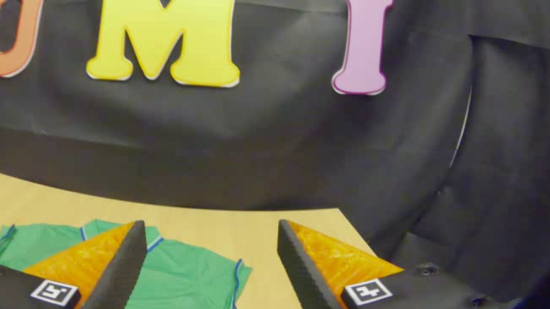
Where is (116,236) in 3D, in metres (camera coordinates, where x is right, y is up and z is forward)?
(-0.075, -0.051, 0.116)

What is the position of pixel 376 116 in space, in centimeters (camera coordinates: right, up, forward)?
(26.8, 9.9, 67.1)

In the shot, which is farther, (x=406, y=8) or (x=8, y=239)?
(x=406, y=8)

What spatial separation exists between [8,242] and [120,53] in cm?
53.9

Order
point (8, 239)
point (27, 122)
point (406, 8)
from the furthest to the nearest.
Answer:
1. point (406, 8)
2. point (27, 122)
3. point (8, 239)

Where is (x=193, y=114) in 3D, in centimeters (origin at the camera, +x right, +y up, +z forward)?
(-17.6, 9.7, 56.8)

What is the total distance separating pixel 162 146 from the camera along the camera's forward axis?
1.907 feet

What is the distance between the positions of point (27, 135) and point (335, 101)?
783mm

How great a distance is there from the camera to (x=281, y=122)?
2.034ft

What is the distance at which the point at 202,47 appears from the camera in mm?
527

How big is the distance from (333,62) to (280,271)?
0.521 meters

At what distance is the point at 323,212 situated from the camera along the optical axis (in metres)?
0.749

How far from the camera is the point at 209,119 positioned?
0.580 m

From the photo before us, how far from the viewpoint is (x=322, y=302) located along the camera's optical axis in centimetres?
8.3

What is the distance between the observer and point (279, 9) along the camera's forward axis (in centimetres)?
53.8

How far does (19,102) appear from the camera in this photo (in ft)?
1.455

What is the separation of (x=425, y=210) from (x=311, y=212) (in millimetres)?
448

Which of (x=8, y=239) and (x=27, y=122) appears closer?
(x=8, y=239)

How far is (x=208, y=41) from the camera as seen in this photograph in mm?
527

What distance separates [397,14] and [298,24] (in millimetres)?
293

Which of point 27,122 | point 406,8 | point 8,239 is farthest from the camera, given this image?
point 406,8

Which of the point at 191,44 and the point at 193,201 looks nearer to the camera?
the point at 191,44

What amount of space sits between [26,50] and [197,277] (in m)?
0.712
